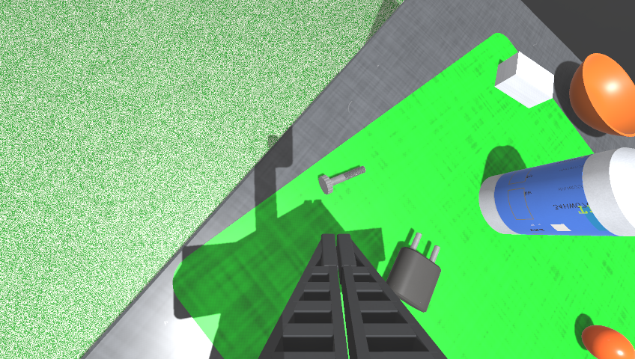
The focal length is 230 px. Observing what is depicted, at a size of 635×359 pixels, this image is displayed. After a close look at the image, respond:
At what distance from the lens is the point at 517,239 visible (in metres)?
0.22

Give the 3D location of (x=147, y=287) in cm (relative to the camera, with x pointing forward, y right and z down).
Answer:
(13.8, -10.1, 6.4)

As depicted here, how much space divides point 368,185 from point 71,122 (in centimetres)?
110.4

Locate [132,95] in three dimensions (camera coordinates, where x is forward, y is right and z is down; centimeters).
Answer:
(88.0, -69.5, -31.7)

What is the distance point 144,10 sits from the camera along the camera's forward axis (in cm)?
95.6

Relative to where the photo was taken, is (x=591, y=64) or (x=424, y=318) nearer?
(x=424, y=318)

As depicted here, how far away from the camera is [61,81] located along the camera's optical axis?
32.47 inches

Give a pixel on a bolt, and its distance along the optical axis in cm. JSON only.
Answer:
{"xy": [329, 183], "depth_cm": 16.6}

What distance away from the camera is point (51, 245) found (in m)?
0.73

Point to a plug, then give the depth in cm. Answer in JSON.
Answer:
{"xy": [415, 275], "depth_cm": 16.5}

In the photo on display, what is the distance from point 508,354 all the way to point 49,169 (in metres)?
1.20

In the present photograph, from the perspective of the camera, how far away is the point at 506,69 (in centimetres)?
25.4

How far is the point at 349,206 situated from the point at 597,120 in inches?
12.29

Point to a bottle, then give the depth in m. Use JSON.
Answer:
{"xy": [564, 197], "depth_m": 0.160}

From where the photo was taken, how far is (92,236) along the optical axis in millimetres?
760

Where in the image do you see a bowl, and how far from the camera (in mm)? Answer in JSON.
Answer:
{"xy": [604, 96], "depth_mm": 305}

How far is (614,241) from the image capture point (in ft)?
0.86

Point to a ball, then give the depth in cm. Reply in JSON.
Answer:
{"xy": [606, 343], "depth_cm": 19.9}

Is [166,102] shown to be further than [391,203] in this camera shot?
Yes

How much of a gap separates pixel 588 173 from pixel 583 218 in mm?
29

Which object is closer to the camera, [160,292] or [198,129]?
[160,292]

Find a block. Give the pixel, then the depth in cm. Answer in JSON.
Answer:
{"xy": [524, 80], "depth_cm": 24.1}

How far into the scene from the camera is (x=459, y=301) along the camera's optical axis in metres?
0.19
